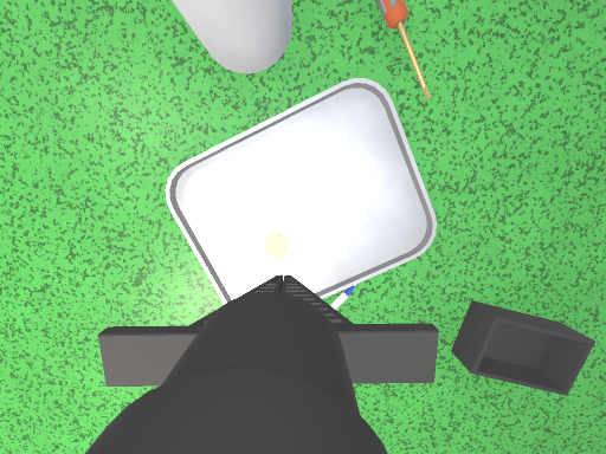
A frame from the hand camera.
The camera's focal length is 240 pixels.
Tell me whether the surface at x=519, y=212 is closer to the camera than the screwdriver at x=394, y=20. No
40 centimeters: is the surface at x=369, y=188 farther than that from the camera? No
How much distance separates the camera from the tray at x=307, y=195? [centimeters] I'd estimate 21.9 centimeters.
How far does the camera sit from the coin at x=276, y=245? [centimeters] Depth: 22.5 centimeters.
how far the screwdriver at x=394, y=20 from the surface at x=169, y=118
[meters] Around 0.199 meters, point to point.
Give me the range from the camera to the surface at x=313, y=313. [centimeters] 8.1 centimeters or so.
